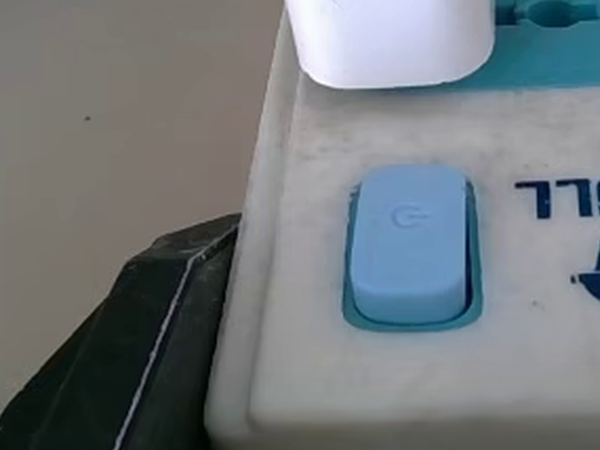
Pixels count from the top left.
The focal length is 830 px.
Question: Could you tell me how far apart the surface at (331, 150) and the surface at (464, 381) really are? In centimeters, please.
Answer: It comes to 3.2 cm.

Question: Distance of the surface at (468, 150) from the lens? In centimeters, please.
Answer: 8.8 cm or so.

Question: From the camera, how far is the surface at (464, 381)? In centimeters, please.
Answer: Close to 7.0 cm.

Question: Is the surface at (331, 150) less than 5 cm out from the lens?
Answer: no

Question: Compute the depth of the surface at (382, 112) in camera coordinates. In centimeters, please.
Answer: The depth is 9.4 cm.

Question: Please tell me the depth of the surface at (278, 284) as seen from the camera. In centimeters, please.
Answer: About 8.0 cm.

